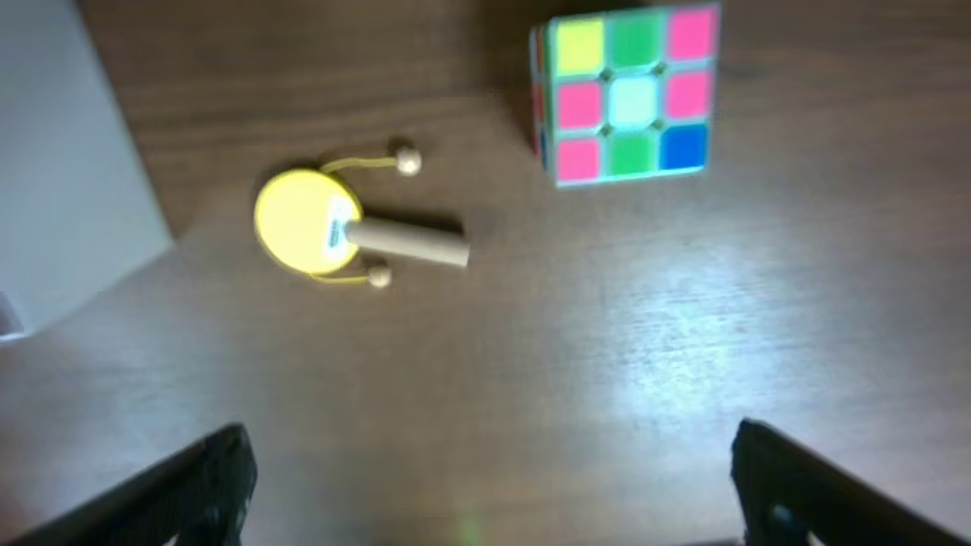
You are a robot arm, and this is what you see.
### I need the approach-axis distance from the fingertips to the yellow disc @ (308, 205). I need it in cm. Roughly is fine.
15 centimetres.

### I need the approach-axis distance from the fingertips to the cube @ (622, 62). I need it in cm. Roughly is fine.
11 centimetres.

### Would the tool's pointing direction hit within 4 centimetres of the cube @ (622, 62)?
No.

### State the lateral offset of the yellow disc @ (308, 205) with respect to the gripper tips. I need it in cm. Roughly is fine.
Left by 8 centimetres.

